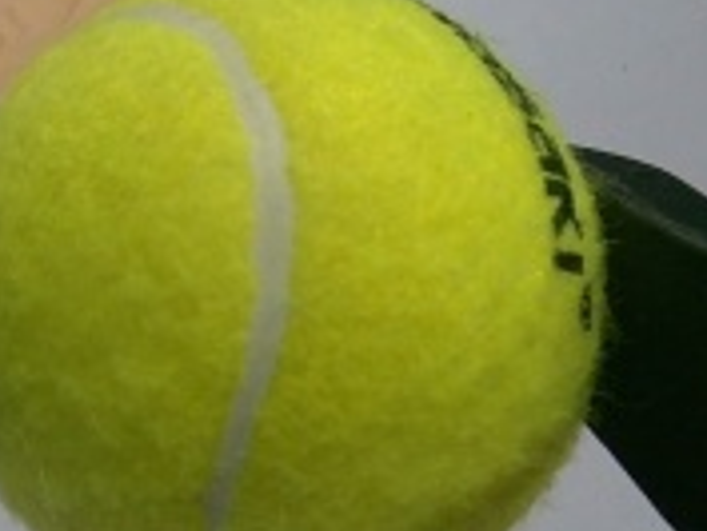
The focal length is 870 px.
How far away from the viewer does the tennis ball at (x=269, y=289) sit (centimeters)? Approximately 7.4 cm
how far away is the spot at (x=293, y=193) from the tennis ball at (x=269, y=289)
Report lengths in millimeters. Approximately 8 mm
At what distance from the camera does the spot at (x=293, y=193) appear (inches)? Approximately 2.9 in
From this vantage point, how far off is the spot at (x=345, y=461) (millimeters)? Approximately 77 mm
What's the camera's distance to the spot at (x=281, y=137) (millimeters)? Approximately 76 mm
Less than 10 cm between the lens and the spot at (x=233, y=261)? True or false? True
